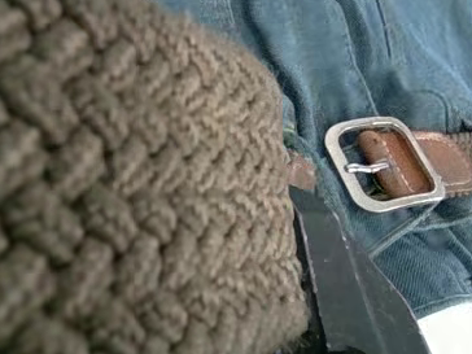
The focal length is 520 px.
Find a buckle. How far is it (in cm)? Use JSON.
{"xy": [345, 169], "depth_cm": 20.3}
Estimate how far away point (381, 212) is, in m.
0.200
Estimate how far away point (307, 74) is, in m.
0.222
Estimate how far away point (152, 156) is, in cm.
5.5
